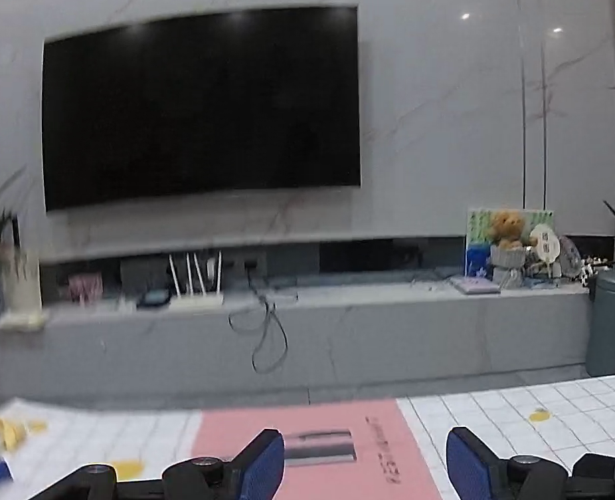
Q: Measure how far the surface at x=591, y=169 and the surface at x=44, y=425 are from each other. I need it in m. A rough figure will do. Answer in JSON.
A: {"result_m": 2.1}
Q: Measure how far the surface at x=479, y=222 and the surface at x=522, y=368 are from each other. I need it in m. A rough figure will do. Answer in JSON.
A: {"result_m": 0.6}
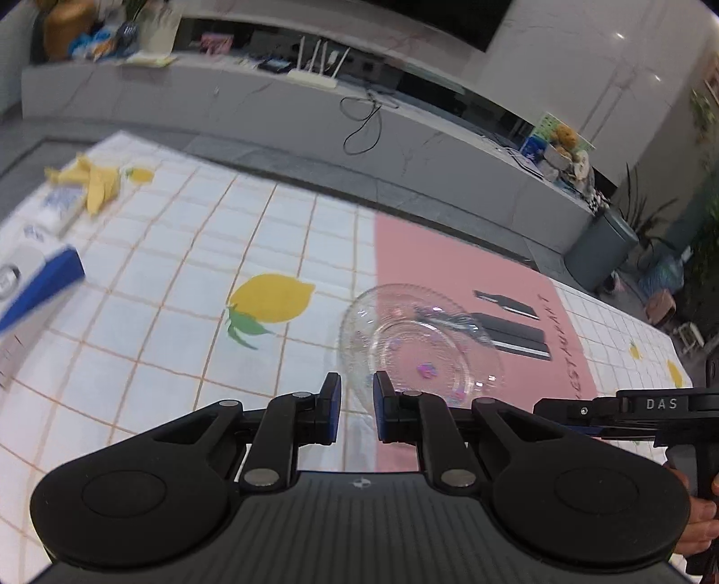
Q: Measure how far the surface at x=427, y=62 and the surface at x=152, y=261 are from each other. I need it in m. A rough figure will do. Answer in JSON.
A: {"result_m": 1.4}
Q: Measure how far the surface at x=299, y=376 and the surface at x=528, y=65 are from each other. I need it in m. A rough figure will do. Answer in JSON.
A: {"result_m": 1.6}
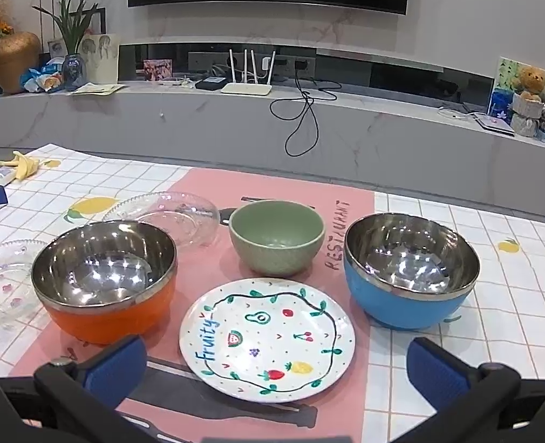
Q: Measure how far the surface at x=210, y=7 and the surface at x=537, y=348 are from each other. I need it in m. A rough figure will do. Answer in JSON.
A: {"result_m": 1.8}
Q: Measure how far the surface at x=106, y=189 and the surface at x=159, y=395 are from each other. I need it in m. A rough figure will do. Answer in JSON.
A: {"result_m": 0.4}
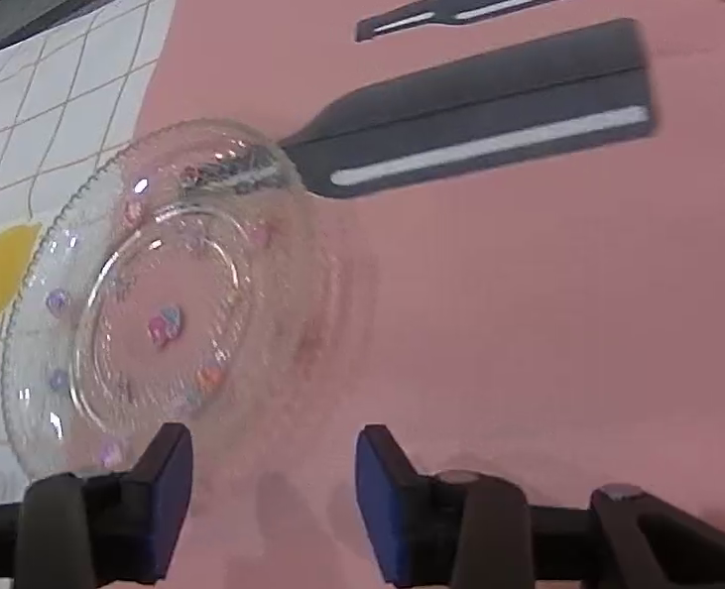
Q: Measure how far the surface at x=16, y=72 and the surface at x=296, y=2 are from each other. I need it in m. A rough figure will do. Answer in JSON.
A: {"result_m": 0.2}
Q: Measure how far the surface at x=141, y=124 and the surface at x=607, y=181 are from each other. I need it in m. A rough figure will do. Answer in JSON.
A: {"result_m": 0.2}
